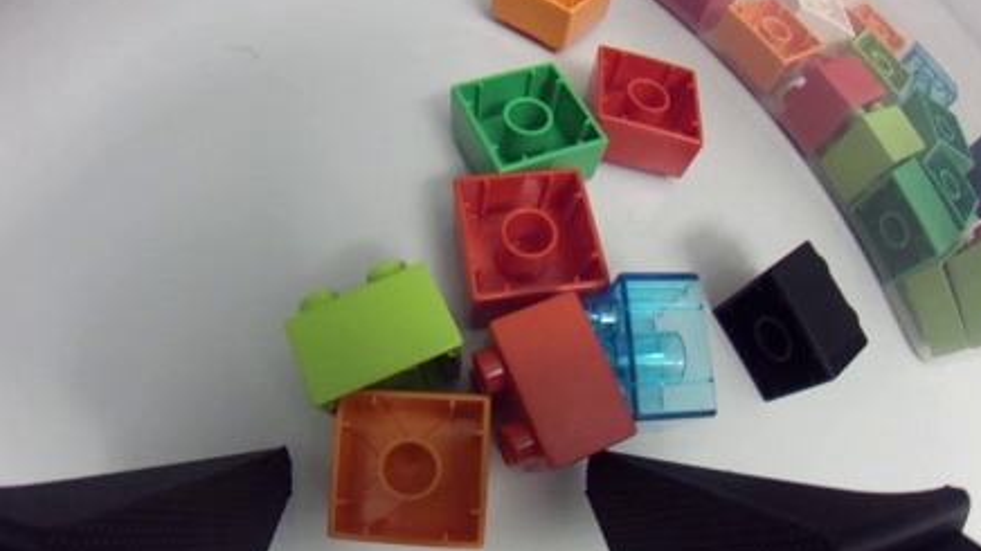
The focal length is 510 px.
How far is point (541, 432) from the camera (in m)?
0.09
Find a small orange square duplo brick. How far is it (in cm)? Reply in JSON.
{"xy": [408, 459], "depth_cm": 10.3}
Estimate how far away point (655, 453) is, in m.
0.12
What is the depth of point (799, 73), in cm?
12.6
